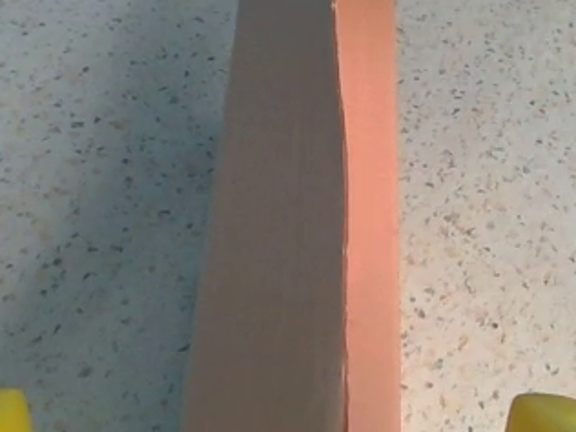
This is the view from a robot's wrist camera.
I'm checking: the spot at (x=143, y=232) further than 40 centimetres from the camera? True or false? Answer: False
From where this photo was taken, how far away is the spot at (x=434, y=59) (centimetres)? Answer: 32.1
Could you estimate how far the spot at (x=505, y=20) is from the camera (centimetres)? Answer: 34.2
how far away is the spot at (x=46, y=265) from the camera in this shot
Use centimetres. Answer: 24.4
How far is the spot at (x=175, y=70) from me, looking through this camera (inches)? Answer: 11.6
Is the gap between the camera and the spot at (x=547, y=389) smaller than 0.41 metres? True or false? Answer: True
